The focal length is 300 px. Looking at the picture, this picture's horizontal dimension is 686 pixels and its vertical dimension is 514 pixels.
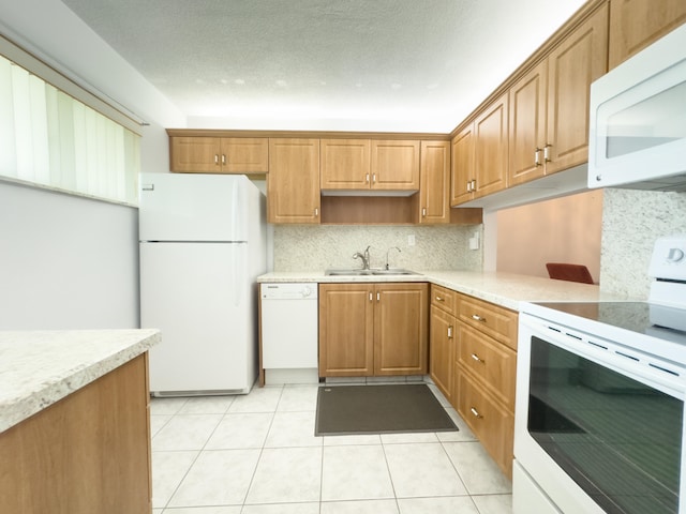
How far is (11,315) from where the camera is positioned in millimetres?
1397

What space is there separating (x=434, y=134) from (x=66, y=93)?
260 centimetres

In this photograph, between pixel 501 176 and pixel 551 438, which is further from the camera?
pixel 501 176

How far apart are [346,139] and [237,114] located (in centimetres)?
115

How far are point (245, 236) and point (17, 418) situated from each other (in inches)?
76.3

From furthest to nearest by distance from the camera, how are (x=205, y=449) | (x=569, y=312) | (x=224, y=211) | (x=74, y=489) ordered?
(x=224, y=211), (x=205, y=449), (x=569, y=312), (x=74, y=489)

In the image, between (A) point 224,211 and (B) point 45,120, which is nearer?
(B) point 45,120

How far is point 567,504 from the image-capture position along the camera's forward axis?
0.97 metres

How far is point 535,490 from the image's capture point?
3.71 ft

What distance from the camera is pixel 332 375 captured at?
2.54 metres

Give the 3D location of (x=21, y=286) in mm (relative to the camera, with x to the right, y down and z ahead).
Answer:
(-1514, 139, 1435)

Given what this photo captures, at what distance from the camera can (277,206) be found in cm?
274

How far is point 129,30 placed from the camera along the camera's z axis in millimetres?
1874

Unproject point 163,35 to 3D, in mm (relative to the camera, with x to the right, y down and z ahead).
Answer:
(-1130, -1393, 1914)

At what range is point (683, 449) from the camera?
2.18 ft

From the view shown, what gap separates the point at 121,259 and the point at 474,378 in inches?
95.1

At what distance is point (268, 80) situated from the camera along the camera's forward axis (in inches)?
94.6

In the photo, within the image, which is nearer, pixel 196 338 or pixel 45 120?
pixel 45 120

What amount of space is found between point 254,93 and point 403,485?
294cm

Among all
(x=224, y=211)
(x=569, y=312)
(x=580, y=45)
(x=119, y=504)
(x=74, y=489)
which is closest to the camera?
(x=74, y=489)

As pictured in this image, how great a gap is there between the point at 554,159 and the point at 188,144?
2750mm

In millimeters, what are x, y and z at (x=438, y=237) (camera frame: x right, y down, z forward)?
(999, -206, 3168)

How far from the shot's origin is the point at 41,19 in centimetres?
155
